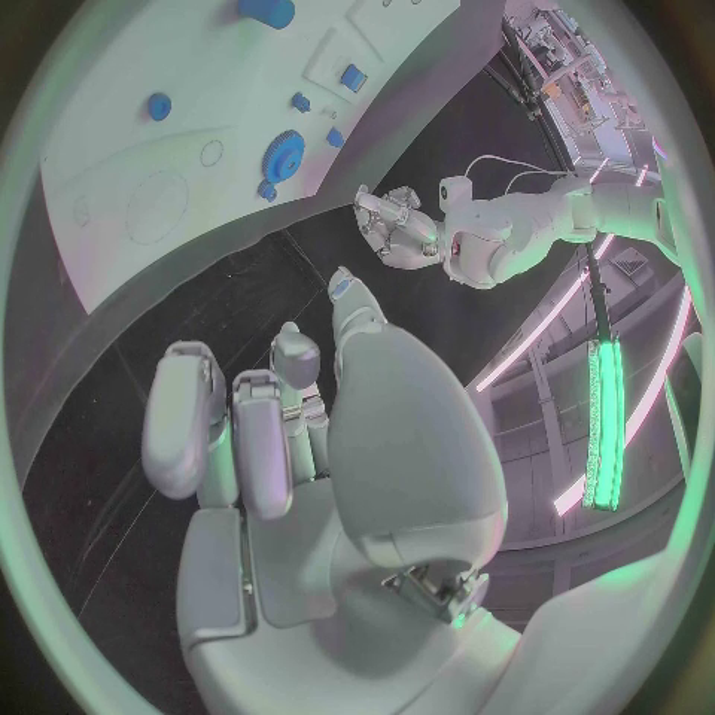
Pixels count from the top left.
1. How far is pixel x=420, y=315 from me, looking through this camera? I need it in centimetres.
107.3
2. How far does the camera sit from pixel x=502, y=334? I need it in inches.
41.1
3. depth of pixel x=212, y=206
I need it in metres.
0.169
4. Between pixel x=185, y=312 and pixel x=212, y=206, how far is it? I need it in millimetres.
574
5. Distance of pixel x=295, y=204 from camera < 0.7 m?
yes
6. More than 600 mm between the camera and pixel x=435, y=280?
yes
